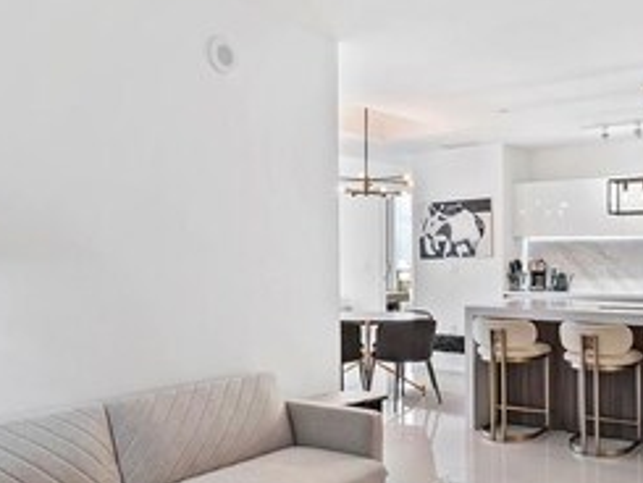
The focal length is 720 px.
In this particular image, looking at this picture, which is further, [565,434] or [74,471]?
[565,434]

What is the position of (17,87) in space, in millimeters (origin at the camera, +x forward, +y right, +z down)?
(3122, -1169, -594)

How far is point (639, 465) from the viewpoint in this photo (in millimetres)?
4445

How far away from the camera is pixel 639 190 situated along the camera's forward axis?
5.85 meters

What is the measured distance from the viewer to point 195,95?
3814 mm

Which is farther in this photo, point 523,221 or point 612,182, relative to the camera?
point 523,221

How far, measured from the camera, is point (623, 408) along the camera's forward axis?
510 centimetres

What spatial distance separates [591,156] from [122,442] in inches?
263

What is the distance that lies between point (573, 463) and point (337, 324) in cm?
186

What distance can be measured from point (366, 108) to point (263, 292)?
3.08 m

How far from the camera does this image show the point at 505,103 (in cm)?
630

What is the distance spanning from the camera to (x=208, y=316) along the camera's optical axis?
3828 millimetres

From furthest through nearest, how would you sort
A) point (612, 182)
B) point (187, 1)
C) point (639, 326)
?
point (612, 182)
point (639, 326)
point (187, 1)

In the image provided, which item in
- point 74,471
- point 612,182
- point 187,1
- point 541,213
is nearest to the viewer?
point 74,471

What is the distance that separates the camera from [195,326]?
3764 millimetres

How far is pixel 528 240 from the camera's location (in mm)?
8418

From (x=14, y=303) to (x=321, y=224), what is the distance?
1.92m

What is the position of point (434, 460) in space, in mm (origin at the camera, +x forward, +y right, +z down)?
(4860, 806, 1531)

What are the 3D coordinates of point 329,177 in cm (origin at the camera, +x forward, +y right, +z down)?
(456, 8, -39)

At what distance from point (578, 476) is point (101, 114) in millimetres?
3417

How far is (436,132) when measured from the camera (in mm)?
7709

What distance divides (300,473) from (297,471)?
0.04 metres

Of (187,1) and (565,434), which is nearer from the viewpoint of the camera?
(187,1)
